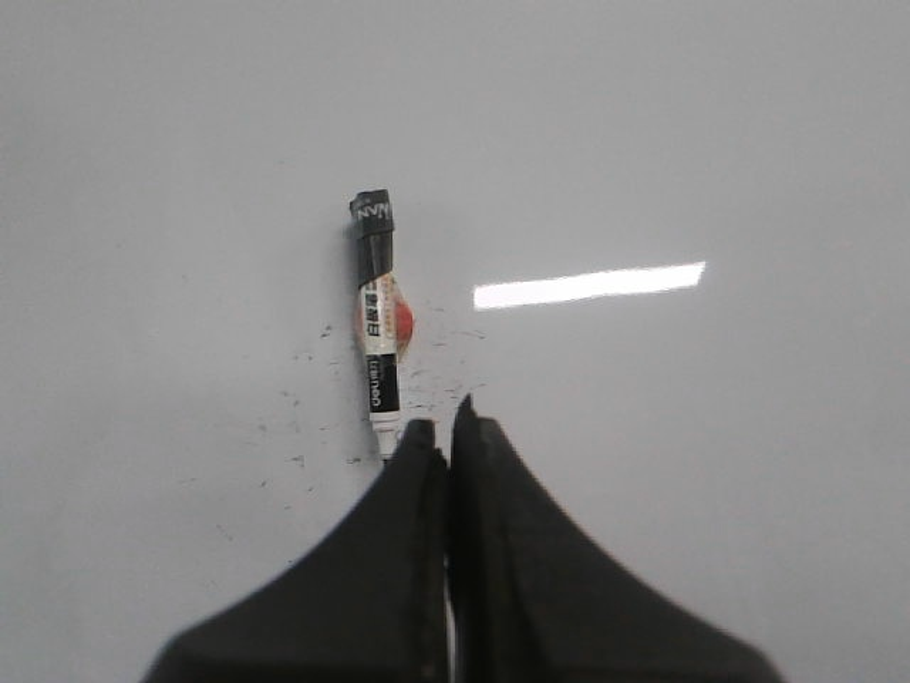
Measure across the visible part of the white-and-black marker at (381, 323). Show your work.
True size ≈ 1.6 cm
Endpoints: (362, 325), (396, 322)
Size in the image = √((396 − 362)² + (325 − 322)²) = 34 px
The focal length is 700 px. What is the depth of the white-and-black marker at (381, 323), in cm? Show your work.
Distance = focal length × true size ÷ size in the image = 700 × 1.6 ÷ 34 = 32.9 cm
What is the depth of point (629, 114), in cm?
35.4
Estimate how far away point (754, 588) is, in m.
0.351
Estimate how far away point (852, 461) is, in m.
0.356
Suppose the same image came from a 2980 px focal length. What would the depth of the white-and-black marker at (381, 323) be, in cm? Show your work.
Distance = focal length × true size ÷ size in the image = 2980 × 1.6 ÷ 34 = 140.2 cm
